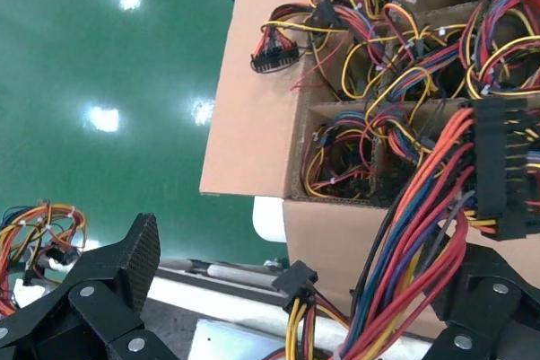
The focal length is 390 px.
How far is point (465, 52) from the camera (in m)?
0.341
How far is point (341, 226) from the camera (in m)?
0.369
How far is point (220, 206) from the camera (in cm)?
161.1
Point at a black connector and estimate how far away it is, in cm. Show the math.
Position in the image: (278, 57)
Edge pixels: (251, 65), (298, 51)
Size in pixels = sqrt((298 - 251)**2 + (65 - 51)**2) = 49 px
Physical size ~ 5.3 cm
Depth = focal length * physical size / size in pixels = 390 * 5.3 / 49 = 42.2 cm
